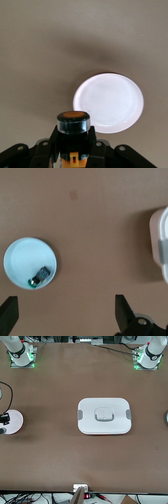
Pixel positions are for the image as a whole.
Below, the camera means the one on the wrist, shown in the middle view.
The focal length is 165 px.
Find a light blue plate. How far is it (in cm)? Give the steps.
Pixel: (19, 257)
Endpoints: (3, 263), (56, 263)
Size in the image = 56 − 3 = 53 px
True size ≈ 18.6 cm
Distance = focal length × true size ÷ size in the image = 165 × 18.6 ÷ 53 = 57.9 cm
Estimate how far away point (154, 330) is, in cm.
10.0
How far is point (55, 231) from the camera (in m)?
0.569
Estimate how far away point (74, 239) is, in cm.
57.1
